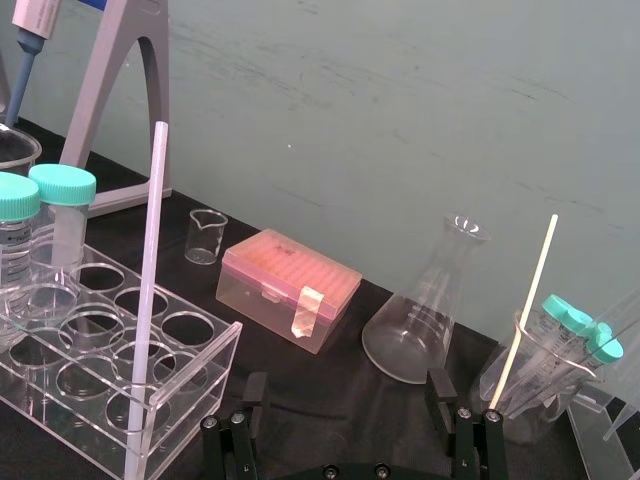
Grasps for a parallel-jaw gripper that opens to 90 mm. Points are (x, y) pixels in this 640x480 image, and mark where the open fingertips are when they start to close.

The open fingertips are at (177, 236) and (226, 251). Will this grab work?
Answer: Yes

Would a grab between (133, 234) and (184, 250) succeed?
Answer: No

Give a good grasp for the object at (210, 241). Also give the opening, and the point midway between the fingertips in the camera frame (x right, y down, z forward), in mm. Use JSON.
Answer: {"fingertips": [[175, 235], [232, 247]], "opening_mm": 60, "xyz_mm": [-130, -5, 428]}

